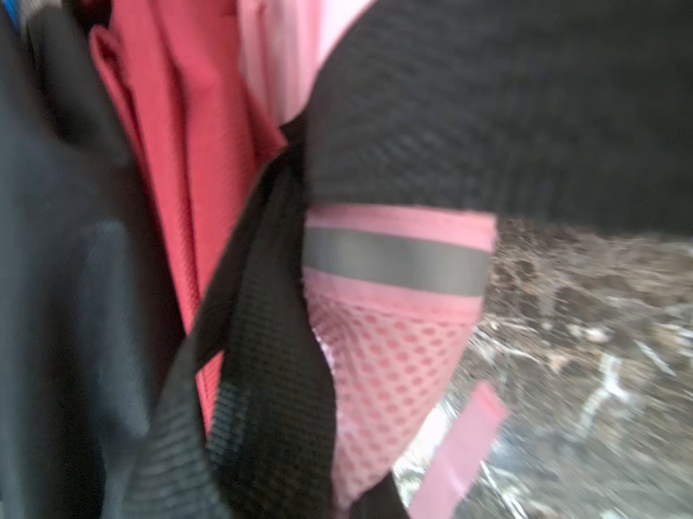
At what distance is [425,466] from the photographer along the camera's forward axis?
0.958 feet

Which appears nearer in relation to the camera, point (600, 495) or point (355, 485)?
point (355, 485)

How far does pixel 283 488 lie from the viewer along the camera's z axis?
0.229 ft

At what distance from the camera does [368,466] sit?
0.066 m

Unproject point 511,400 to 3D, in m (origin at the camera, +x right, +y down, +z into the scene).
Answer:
(0.147, 0.118, 0.264)

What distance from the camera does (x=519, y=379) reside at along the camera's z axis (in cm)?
25.9

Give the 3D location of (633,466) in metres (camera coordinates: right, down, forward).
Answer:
(0.234, 0.158, 0.243)

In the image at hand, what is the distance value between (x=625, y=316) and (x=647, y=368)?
0.041 metres

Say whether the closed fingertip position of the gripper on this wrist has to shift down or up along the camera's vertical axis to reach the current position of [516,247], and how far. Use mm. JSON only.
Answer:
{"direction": "up", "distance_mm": 60}

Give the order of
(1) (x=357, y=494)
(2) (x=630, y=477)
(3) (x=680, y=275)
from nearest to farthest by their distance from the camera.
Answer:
(1) (x=357, y=494), (3) (x=680, y=275), (2) (x=630, y=477)

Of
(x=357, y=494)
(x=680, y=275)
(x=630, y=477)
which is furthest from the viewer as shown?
(x=630, y=477)

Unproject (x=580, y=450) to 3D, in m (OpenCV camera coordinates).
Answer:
(0.200, 0.152, 0.252)

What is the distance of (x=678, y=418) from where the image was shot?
230 millimetres

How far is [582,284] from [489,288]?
2.67 inches

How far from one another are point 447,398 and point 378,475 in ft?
0.803

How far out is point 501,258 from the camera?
253 millimetres

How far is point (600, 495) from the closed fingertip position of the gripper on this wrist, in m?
0.301

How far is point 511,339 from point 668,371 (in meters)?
0.109

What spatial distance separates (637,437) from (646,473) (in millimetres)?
29

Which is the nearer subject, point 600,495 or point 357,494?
point 357,494

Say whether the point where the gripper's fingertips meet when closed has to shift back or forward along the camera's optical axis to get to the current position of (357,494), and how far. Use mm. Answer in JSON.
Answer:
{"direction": "back", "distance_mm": 25}

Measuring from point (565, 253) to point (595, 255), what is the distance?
2.1 centimetres

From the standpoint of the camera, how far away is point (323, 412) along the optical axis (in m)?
0.080

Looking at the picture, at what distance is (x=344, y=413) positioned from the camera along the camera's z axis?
0.083m

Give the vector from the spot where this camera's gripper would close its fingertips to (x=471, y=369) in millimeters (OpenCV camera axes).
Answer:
(116, 44, 174)

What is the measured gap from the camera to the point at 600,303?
23.6 cm

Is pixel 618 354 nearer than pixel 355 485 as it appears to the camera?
No
